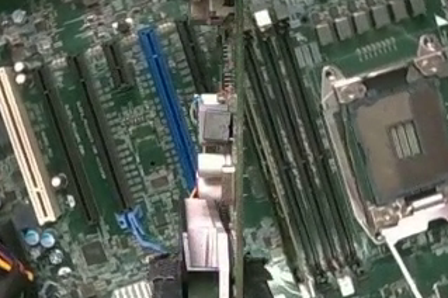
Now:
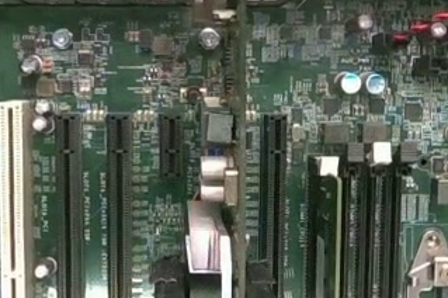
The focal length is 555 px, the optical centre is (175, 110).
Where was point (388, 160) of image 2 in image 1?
[269, 22]
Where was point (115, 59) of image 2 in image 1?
[61, 19]
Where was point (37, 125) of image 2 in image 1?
[19, 80]
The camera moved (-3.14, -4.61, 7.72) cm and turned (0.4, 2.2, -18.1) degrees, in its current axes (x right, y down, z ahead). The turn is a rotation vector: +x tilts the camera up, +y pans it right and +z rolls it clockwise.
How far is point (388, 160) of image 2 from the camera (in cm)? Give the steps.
Match in image 1: (269, 22)
Lens distortion: small
Without the rotation = (269, 22) rotated by (-0.4, -2.2, 18.1) degrees = (269, 56)
Shift in x = 269 - 388 = -119 px
Pixels from centre = 269 - 175 = 94 px
Depth = (focal length × move right - pixels from centre × move ahead) / shift = (555 × (-3.14) - 94 × 7.72) / (-119) = (-1742.7 - 725.68) / (-119) = -2468.38 / (-119) = 20.7 cm
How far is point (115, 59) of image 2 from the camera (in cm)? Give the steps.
Match in image 1: (61, 19)
Lens distortion: small
Without the rotation = (61, 19) rotated by (-0.4, -2.2, 18.1) degrees = (73, -12)
Shift in y = -12 - 59 = -71 px
Pixels from centre = -12 - 110 = -122 px
Depth = (focal length × move down - pixels from centre × move ahead) / shift = (555 × (-4.61) - (-122) × 7.72) / (-71) = (-2558.55 - (-941.84)) / (-71) = -1616.71 / (-71) = 22.8 cm
